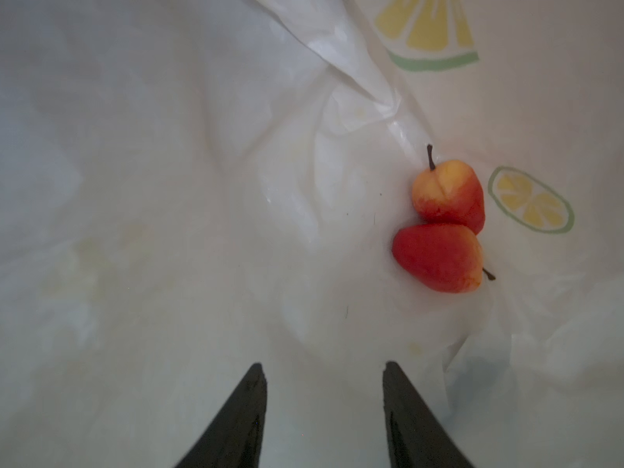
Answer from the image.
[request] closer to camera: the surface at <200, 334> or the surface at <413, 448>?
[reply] Should be the surface at <413, 448>.
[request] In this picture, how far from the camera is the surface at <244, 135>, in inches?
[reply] That's 7.8in.
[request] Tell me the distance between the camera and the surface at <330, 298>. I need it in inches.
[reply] Around 8.0in.
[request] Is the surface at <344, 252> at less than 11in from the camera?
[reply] Yes.
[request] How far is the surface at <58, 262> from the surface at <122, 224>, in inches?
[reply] My estimate is 1.3in.
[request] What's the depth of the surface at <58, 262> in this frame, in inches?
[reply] It's about 5.9in away.
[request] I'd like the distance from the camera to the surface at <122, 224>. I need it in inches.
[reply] The surface at <122, 224> sits about 6.4in away.
